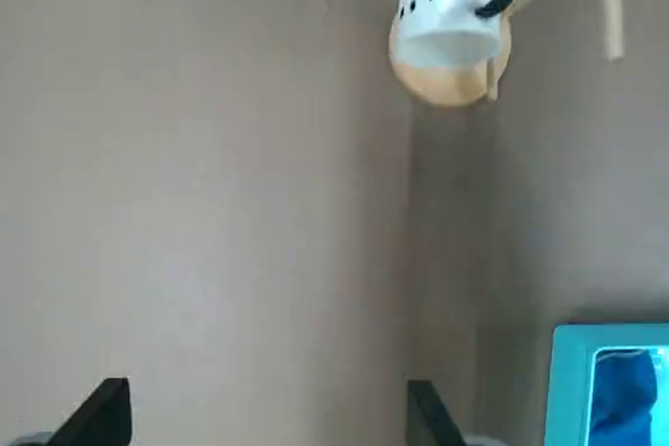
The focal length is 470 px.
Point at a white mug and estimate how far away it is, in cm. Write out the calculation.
Location: (448, 17)
Opposite edges: (400, 0), (510, 4)
Size in pixels = √((510 − 400)² + (4 − 0)²) = 110 px
Physical size ≈ 8.9 cm
Depth = focal length × physical size / size in pixels = 470 × 8.9 / 110 = 38.0 cm
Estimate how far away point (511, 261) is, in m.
0.63
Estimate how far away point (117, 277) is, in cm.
62.7
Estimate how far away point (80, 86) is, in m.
0.59
